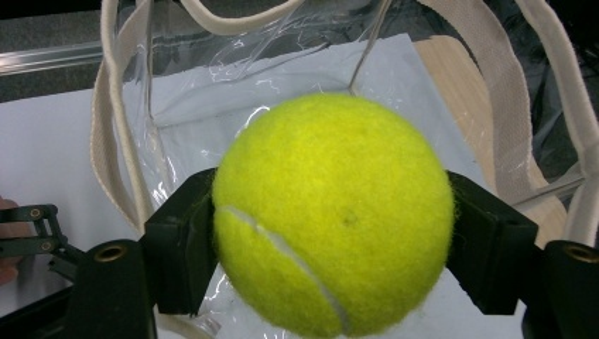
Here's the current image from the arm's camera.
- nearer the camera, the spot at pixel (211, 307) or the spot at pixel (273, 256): the spot at pixel (273, 256)
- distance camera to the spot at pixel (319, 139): 7.2 cm
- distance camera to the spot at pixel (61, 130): 32.4 cm
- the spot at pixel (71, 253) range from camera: 20.9 cm
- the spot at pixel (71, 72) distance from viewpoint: 111.2 cm
